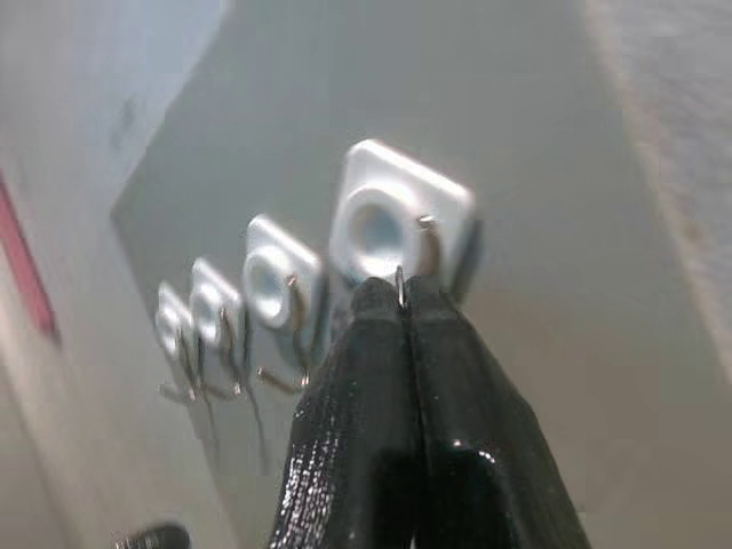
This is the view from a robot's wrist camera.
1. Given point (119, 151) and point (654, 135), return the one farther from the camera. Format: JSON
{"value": "point (119, 151)"}
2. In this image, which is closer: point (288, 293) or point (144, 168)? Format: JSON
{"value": "point (288, 293)"}
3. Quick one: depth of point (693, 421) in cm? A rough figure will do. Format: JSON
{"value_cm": 9}
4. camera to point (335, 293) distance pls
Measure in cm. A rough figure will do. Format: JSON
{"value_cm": 15}
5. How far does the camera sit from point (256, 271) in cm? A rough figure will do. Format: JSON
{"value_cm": 18}
